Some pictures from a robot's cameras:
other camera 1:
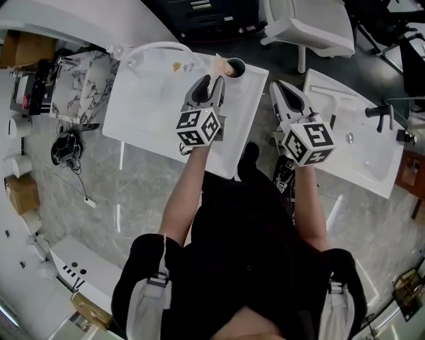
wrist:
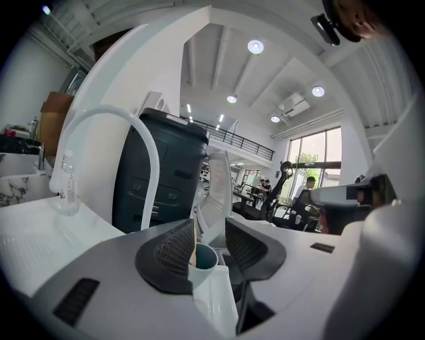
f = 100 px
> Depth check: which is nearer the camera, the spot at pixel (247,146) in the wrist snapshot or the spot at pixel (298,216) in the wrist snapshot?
The spot at pixel (298,216) in the wrist snapshot.
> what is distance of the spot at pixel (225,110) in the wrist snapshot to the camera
17.5 ft.
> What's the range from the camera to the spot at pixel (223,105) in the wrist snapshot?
16.9 ft.
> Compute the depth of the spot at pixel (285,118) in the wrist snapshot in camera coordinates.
14.2 ft.
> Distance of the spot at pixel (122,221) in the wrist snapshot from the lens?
1.6 ft.
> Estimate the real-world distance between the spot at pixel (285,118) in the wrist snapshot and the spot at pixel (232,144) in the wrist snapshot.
11.1 ft.
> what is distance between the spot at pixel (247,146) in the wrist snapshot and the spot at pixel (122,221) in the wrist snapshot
20.3 ft.
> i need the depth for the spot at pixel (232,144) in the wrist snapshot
18.9 ft.
